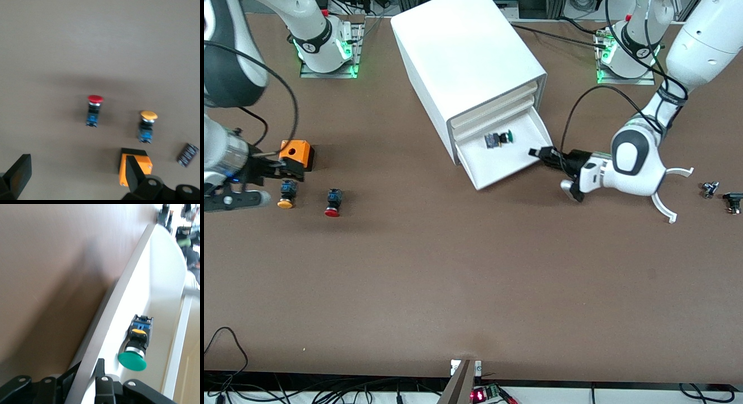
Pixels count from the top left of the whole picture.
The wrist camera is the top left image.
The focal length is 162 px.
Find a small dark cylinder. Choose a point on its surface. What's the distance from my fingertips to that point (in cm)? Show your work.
Where the fingertips would meet: at (80, 159), depth ≈ 16.4 cm
Small dark cylinder: at (186, 154), depth ≈ 44.0 cm
Ahead = object depth - fingertip depth = 44.0 - 16.4 = 27.6 cm
Right of the fingertips ≈ 27.4 cm
Down from the fingertips ≈ 8.9 cm
Straight-line distance = √(ahead² + right² + down²) = √(27.6² + 27.4² + 8.9²) = 39.9 cm
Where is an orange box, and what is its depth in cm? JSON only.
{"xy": [146, 164], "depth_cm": 40.8}
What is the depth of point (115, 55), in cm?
40.1
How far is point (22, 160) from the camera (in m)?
0.135
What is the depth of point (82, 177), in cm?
50.4
